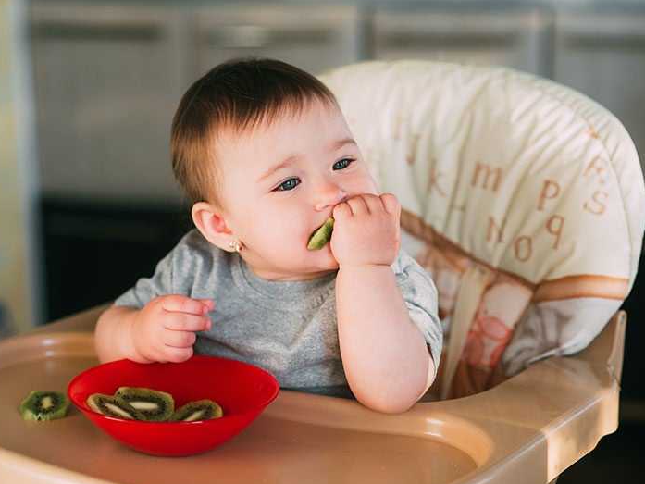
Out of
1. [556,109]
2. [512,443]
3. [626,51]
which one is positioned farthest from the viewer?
[626,51]

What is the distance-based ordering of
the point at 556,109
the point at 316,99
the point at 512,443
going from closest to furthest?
the point at 512,443 < the point at 316,99 < the point at 556,109

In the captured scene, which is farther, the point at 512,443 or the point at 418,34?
the point at 418,34

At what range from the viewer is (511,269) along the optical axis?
1108mm

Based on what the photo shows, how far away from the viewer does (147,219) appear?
253 cm

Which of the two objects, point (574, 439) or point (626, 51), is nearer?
point (574, 439)

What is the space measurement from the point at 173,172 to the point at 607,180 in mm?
494

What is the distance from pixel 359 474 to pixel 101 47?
1.96m

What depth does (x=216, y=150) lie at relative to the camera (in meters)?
0.93

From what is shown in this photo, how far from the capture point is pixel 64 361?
1.06 meters

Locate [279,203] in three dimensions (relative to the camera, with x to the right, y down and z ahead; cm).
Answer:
(-4, -4, 89)

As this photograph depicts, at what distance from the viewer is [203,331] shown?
101cm

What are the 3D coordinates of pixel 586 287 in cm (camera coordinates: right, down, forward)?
(30, 5, 102)

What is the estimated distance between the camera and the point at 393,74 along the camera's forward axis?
1245mm

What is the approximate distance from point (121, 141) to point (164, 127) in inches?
5.3

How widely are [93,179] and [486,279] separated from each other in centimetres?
167

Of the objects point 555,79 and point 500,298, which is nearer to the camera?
point 500,298

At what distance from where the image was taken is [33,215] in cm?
263

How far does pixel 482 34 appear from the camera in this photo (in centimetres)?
220

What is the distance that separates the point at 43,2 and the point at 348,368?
1.97m

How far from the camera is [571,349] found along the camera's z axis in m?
1.01

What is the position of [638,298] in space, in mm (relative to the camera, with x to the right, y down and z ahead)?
(768, 137, 2184)

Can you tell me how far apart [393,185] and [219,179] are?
1.10ft
